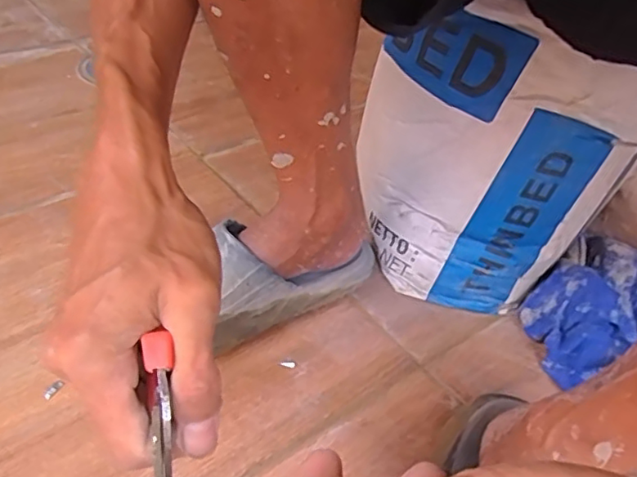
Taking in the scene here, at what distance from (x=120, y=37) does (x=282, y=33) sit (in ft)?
0.301

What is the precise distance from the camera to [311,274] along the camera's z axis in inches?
21.96

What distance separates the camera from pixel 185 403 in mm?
220

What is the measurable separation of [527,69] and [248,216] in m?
0.325

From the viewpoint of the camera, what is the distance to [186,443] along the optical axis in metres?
0.225

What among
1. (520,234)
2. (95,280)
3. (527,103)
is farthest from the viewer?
(520,234)

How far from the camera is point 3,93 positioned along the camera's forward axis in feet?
2.493

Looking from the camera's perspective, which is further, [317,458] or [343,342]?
[343,342]

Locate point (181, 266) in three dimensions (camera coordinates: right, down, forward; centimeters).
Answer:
(-5.8, 1.2, 22.7)

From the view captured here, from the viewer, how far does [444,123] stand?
1.799 ft

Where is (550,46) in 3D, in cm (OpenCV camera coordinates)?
(17.4, -14.8, 48.2)

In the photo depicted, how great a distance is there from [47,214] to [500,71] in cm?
47.9

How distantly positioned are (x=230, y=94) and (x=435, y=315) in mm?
485

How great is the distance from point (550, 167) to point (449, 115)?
0.097 m

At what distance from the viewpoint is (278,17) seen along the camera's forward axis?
0.319 metres

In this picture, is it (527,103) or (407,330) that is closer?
(527,103)

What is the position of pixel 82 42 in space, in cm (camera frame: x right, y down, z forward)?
(-41.1, -34.1, 93.1)

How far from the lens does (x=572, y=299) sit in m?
0.608

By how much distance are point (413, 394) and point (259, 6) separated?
368 millimetres

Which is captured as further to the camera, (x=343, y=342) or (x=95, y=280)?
(x=343, y=342)

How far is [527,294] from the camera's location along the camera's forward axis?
0.637 meters

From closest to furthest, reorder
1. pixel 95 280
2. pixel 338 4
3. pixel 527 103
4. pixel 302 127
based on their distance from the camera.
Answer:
1. pixel 95 280
2. pixel 338 4
3. pixel 302 127
4. pixel 527 103

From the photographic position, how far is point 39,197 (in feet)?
2.021
